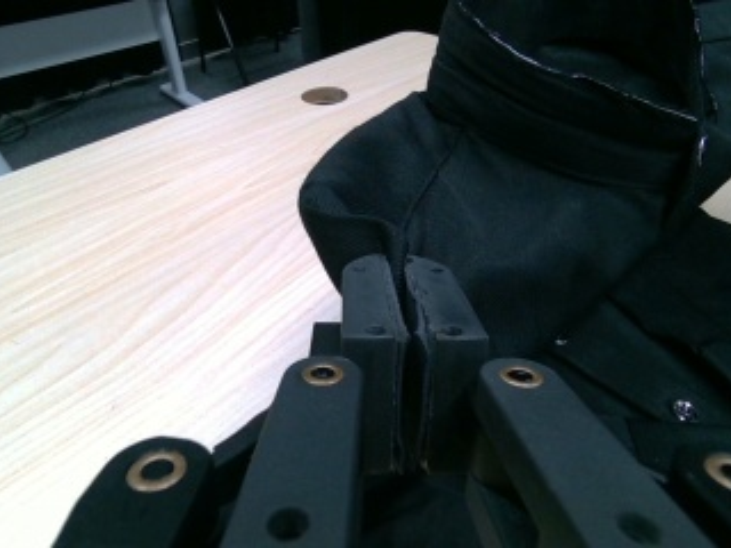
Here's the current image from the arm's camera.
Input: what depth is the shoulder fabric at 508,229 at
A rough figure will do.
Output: 18 centimetres
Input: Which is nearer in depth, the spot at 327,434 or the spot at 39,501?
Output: The spot at 327,434
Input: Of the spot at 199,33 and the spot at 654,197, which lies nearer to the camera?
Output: The spot at 654,197
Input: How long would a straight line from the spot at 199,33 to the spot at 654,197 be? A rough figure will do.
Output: 253 centimetres
